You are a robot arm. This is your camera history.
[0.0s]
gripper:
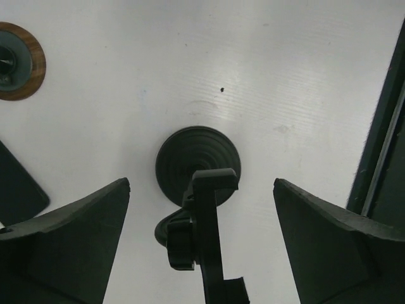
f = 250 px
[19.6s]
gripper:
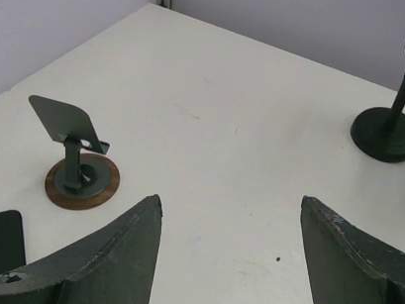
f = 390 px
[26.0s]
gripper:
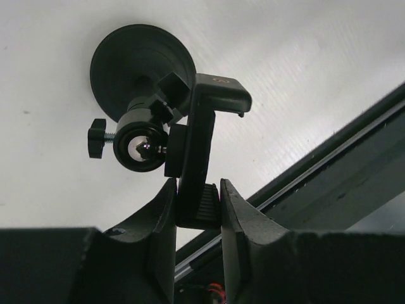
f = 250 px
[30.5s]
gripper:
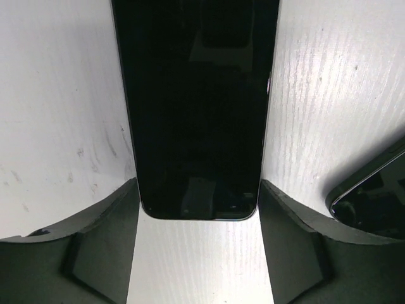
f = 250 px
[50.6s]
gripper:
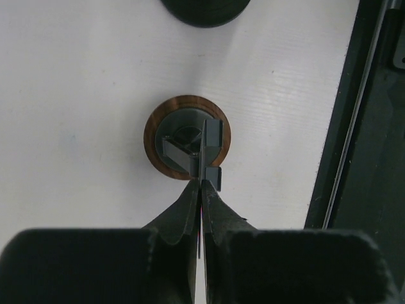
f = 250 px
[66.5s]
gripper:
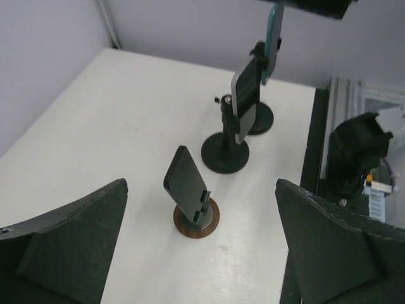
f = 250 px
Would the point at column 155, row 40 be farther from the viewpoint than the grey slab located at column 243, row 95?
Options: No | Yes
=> Yes
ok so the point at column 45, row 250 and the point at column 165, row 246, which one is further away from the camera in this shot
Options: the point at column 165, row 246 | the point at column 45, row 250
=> the point at column 165, row 246
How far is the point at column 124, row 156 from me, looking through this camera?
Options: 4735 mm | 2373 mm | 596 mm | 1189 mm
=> 596 mm
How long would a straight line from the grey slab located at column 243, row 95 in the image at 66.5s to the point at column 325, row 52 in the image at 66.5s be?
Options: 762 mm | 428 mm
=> 428 mm
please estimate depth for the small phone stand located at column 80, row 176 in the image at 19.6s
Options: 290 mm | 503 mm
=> 503 mm
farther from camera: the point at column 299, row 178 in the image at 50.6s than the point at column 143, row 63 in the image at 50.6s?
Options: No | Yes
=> Yes
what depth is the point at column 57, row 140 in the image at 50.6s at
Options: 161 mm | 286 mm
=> 286 mm
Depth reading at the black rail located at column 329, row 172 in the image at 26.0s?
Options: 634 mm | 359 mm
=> 359 mm
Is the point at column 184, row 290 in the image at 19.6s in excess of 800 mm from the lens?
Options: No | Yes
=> No
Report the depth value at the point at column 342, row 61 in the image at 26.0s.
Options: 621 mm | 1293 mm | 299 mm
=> 299 mm
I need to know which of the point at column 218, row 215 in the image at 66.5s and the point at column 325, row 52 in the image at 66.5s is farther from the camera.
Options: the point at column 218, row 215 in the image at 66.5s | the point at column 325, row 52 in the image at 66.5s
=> the point at column 325, row 52 in the image at 66.5s
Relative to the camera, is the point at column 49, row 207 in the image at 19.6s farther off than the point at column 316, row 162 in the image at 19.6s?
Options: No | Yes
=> No
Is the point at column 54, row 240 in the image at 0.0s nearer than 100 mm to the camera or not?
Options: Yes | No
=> Yes
